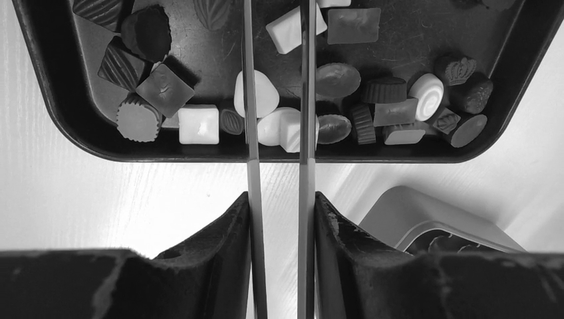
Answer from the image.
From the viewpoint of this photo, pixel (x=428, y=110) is 23.3 centimetres away.
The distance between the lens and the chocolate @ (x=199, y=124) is 20.0 centimetres.
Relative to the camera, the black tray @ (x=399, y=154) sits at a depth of 24.2 centimetres.
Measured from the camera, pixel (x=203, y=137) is 20.6 centimetres away.
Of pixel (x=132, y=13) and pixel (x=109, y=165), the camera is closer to pixel (x=132, y=13).
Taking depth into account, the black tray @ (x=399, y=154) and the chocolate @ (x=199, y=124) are 16.3 centimetres apart.
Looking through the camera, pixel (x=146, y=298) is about 4.2 centimetres away.
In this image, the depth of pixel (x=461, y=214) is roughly 29.7 centimetres.
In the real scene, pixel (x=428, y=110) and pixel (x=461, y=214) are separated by 13.5 centimetres, point to point.
